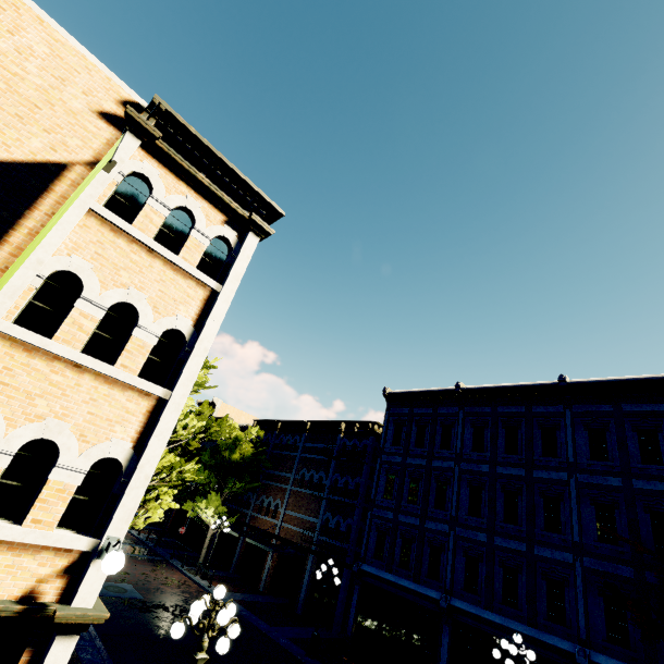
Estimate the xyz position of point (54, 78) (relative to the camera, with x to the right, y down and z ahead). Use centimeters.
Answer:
(-485, -443, 604)

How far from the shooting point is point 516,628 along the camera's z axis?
43.7 ft

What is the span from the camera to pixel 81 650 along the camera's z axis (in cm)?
1067

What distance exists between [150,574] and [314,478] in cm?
1138

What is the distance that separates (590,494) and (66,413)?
1761 centimetres

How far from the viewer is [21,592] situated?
4759 mm

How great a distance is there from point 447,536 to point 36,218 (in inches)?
751

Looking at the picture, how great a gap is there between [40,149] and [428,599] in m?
20.3

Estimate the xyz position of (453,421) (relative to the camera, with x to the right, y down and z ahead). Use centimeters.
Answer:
(674, 500, 1949)

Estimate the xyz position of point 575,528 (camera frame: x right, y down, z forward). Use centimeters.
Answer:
(951, 770, 1376)

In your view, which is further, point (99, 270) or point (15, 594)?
point (99, 270)

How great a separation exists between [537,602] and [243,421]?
36141 millimetres

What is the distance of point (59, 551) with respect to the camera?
201 inches

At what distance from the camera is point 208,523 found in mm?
24638

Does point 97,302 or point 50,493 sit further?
point 97,302

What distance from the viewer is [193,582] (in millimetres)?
21478

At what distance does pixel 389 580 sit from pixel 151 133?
20.3m

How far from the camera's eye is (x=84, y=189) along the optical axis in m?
5.80

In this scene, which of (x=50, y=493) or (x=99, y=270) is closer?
(x=50, y=493)

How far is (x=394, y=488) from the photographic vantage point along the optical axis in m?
19.9

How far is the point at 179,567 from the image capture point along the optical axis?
2336 centimetres

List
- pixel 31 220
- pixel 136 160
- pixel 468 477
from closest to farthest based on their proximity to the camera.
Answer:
pixel 31 220, pixel 136 160, pixel 468 477

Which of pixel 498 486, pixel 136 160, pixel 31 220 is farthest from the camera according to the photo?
pixel 498 486
